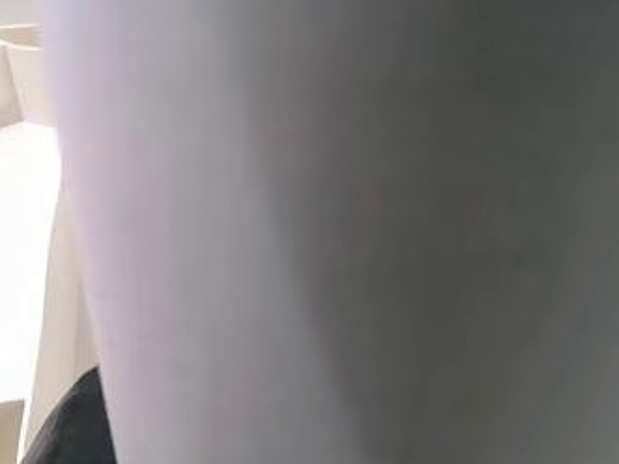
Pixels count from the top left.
What distance separates the spot at pixel 451,390 from the camera (inches)?
About 2.0 inches.
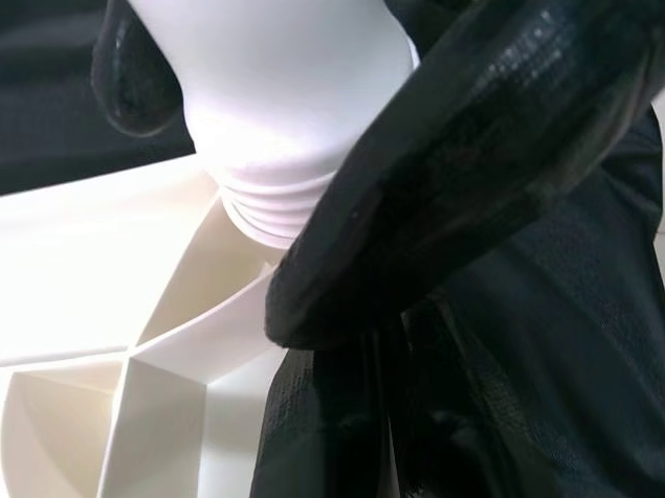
What distance separates the spot at pixel 223,31 from the camera (inches)?
About 2.4 inches.
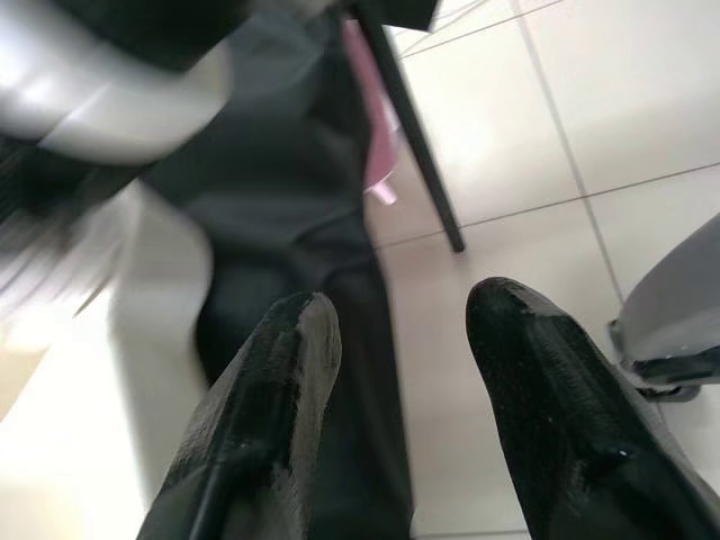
What distance separates the spot at pixel 530,425 from the camera (inches)?
About 2.7 inches.
